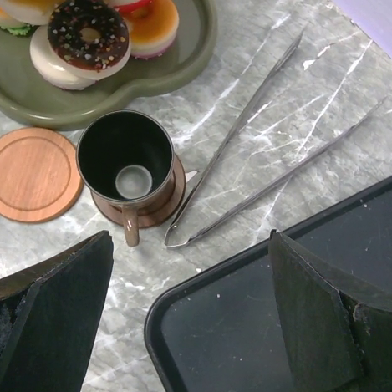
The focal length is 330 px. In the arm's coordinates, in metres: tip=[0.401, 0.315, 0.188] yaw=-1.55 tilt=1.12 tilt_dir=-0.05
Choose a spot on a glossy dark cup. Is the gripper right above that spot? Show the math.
Glossy dark cup: pixel (126, 163)
Spot straight below the gripper: (173, 260)
Offset right in the picture ≈ -0.045 m
Offset up in the picture ≈ 0.085 m
Picture right, in the arm's axes = (cos(yaw), sin(yaw)) = (cos(-1.55), sin(-1.55)) = (0.021, -1.000)
Picture up, in the arm's axes = (-sin(yaw), cos(yaw)) = (1.000, 0.021)
Move = offset right × picture right + offset up × picture up = -0.045 × (0.021, -1.000) + 0.085 × (1.000, 0.021) = (0.084, 0.047) m
Target = tip + move = (0.401, 0.315) + (0.084, 0.047) = (0.485, 0.362) m
Length of the move = √(0.084² + 0.047²) = 0.096 m
Lined up (within 0.02 m)? 0.096 ≥ 0.02, so no
